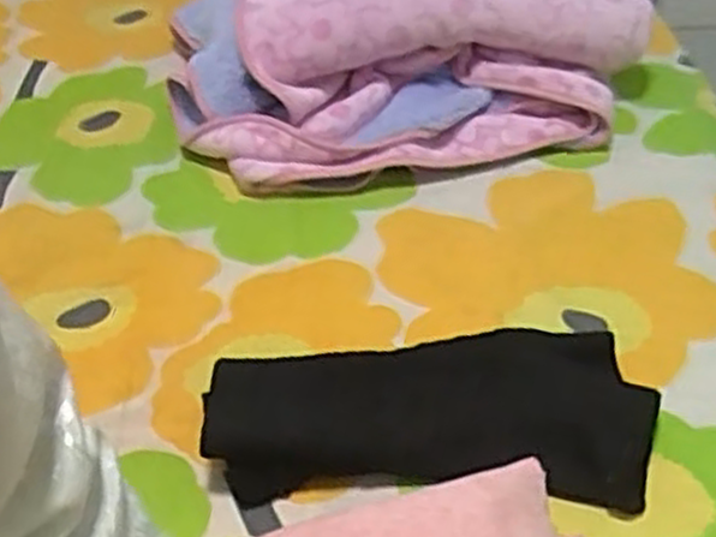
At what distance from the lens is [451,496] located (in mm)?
649

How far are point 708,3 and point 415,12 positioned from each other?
5.348 ft

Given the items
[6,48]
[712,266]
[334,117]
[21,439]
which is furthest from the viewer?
[6,48]

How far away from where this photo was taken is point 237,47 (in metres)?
1.07

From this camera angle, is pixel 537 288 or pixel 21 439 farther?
pixel 537 288

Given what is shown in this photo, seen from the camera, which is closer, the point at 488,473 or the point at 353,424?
the point at 488,473

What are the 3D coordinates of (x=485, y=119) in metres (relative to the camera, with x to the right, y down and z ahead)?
(0.148, -0.172, 1.112)

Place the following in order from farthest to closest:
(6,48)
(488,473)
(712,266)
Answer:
(6,48) > (712,266) > (488,473)

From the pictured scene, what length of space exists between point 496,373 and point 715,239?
33.8 cm

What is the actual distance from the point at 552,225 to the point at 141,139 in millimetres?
485

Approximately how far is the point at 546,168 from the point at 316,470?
1.635ft

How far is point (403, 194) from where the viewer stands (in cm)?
105.2

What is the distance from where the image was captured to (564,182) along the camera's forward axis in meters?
1.06

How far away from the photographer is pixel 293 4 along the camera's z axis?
3.595 feet

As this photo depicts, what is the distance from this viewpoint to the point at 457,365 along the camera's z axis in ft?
2.64

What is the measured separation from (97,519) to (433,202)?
2.320 feet

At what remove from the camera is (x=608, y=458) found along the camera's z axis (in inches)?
29.13

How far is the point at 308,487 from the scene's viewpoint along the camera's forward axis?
734 millimetres

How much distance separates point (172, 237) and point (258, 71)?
21.3 cm

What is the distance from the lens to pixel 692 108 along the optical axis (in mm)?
1177

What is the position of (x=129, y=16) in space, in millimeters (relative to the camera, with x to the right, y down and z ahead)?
(-333, -366, 1403)

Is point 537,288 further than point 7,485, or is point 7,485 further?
point 537,288

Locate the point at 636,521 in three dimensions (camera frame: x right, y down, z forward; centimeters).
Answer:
(21.2, 19.3, 71.6)
